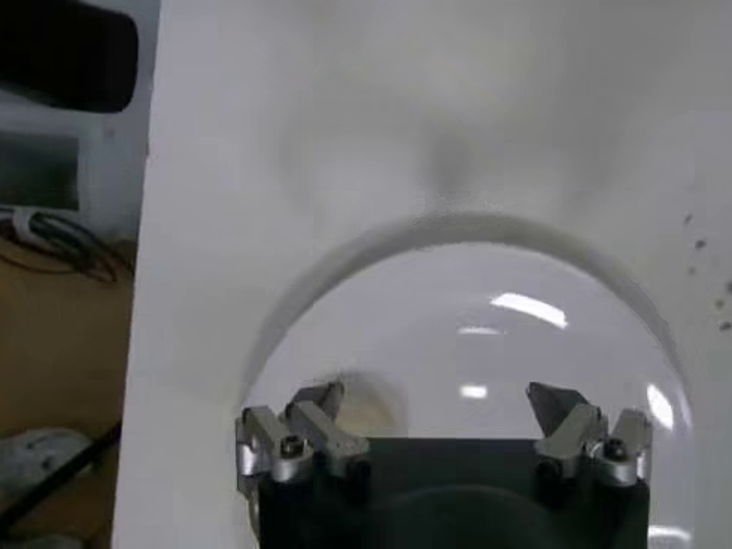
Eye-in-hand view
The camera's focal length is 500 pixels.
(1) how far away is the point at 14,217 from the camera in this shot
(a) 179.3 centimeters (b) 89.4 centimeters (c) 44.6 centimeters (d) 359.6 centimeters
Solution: (b)
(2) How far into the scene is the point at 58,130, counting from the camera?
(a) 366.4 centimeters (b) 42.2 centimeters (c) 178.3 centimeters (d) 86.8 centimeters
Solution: (d)
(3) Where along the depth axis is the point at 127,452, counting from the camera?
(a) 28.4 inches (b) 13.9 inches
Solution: (b)
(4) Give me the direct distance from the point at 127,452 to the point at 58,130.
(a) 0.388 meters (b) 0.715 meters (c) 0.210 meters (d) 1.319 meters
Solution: (b)
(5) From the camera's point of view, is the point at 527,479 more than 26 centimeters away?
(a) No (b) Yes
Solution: (a)
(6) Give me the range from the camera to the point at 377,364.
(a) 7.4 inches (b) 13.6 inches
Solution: (b)
